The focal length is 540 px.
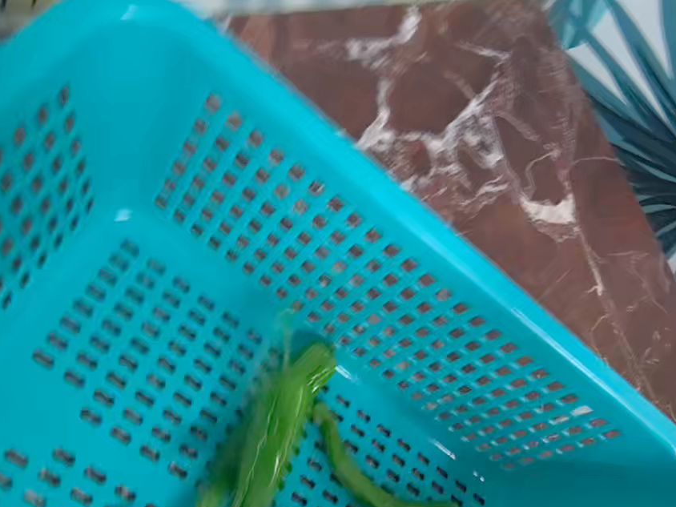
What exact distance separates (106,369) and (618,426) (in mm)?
252

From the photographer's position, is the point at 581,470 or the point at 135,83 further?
the point at 581,470

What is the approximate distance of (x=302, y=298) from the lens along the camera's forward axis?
28.5 centimetres

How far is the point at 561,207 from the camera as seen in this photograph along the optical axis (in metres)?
0.459

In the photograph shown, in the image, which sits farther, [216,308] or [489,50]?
[489,50]

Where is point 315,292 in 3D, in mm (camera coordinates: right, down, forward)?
(-11, 19, 279)

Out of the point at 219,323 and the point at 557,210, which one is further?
the point at 557,210

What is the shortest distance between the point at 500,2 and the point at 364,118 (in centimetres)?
22.8

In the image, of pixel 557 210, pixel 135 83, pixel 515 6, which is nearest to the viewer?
pixel 135 83

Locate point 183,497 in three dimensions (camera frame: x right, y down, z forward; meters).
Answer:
(-0.073, 0.107, 0.249)

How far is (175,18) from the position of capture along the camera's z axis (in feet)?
0.685

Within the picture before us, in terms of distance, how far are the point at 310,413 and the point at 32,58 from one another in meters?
0.196

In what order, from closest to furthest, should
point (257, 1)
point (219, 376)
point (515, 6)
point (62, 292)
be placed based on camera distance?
point (62, 292), point (219, 376), point (257, 1), point (515, 6)

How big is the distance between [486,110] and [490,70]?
43 millimetres

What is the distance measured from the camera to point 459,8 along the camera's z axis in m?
0.481

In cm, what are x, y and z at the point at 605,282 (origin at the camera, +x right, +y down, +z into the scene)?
(22.7, 2.4, 45.6)

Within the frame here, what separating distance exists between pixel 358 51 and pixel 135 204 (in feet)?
0.685

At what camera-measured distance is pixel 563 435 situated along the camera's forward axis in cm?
28.6

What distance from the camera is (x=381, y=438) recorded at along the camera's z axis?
1.011ft

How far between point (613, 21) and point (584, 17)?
33mm

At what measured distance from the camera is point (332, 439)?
28.5 cm

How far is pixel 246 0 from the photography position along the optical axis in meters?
0.388

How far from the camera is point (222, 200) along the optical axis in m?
0.258
